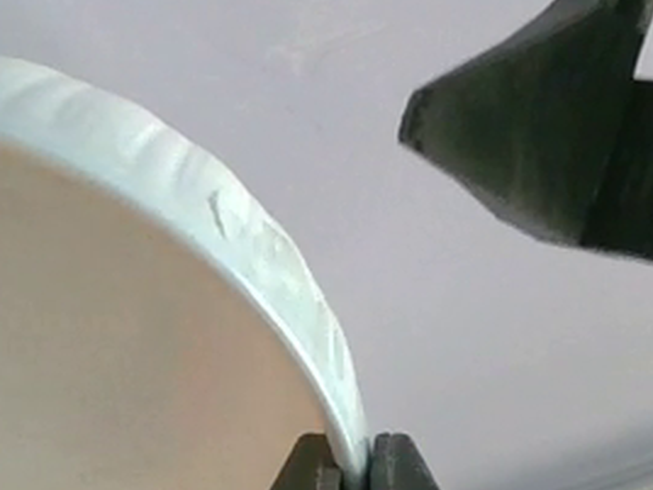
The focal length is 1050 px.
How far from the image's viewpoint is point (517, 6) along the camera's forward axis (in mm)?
652

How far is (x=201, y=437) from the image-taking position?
0.599ft

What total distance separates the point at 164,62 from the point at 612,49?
0.437m

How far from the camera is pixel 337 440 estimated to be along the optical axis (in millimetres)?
126

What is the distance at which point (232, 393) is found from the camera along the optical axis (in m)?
0.174

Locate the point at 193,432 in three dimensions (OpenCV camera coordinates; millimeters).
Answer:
(-23, 33, 183)

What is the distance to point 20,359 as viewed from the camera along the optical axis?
0.614 feet

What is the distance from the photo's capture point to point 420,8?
65.3 centimetres

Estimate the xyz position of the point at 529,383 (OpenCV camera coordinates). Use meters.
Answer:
(0.159, 0.109, 0.805)

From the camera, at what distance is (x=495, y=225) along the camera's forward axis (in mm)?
731

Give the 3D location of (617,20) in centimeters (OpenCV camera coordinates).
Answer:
(7.8, -5.9, 27.8)

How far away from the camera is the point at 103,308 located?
180 mm

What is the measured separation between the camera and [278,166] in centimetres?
71.1
